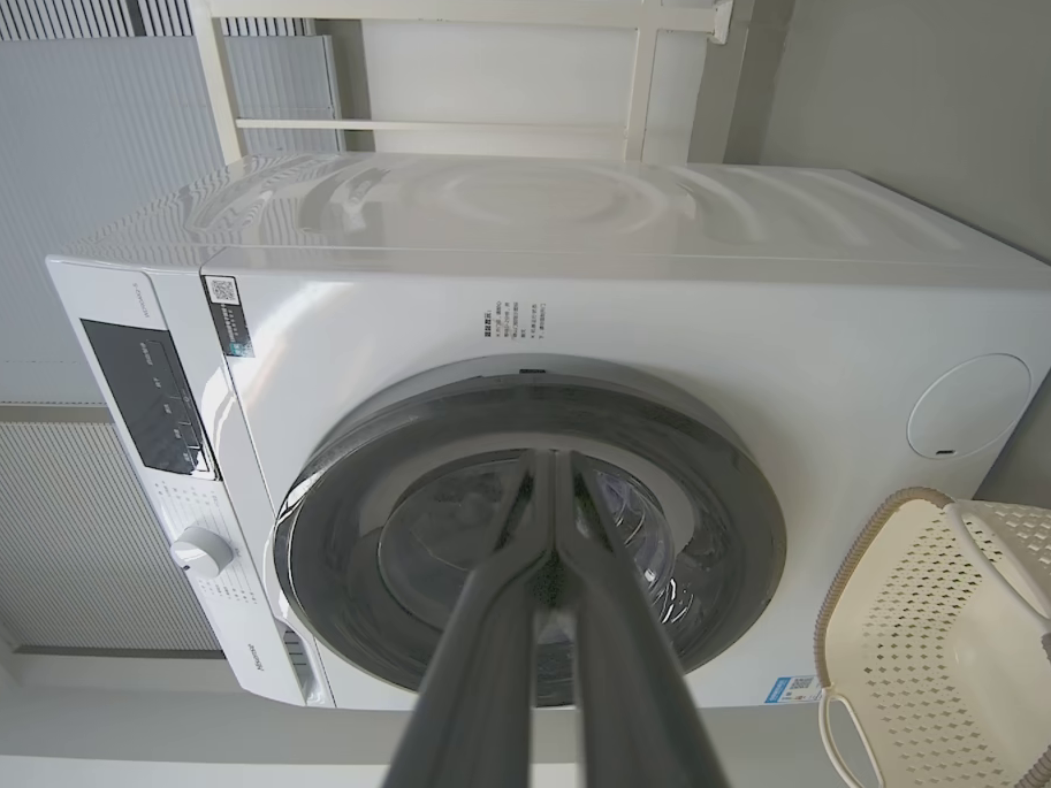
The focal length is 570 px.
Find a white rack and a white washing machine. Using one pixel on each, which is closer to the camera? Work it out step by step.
White rack: pixel (642, 15), depth ~ 96.6 cm
White washing machine: pixel (371, 320), depth ~ 40.7 cm
Compare the depths: 40.7 < 96.6
Closer: white washing machine
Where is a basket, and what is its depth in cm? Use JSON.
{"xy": [1011, 659], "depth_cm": 49.6}
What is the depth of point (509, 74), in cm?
104.7
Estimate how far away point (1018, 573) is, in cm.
36.7
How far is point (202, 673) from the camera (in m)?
1.663
